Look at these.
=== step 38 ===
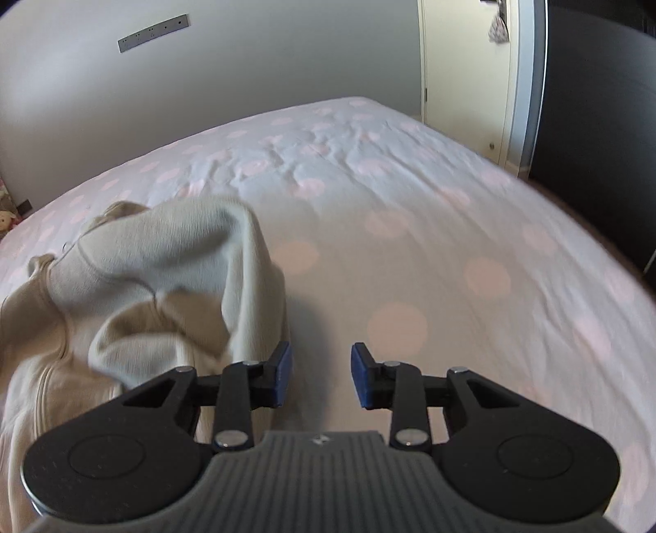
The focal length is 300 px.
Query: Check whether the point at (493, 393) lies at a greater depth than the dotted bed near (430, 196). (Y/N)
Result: N.
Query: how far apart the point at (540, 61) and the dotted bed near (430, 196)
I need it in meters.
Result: 1.398 metres.
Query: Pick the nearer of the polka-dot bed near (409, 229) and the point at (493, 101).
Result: The polka-dot bed near (409, 229).
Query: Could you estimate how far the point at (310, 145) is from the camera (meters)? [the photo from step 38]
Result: 0.676 metres.
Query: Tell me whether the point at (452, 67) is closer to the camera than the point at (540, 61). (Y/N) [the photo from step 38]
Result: N.
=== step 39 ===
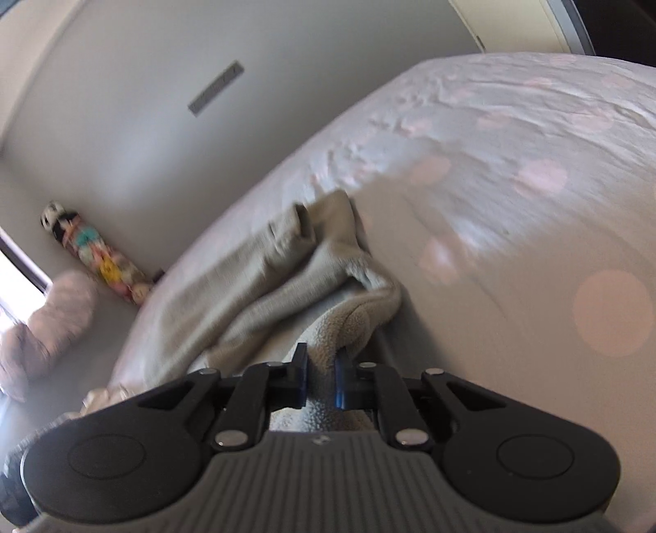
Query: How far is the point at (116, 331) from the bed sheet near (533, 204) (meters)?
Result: 2.269 metres.
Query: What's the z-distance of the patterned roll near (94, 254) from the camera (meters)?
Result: 1.721 metres.
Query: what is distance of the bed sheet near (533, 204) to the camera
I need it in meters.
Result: 0.269 metres.
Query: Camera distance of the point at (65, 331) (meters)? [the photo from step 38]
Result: 0.329 metres.
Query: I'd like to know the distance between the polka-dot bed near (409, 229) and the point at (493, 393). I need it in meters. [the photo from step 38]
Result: 0.371 metres.
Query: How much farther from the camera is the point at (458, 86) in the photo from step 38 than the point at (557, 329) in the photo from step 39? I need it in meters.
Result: 1.368 metres.
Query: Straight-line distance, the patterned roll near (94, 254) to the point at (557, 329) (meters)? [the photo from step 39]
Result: 2.364 metres.
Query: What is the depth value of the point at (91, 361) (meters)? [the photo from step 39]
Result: 1.458 metres.
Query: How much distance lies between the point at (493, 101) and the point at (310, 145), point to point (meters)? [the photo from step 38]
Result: 1.387 metres.
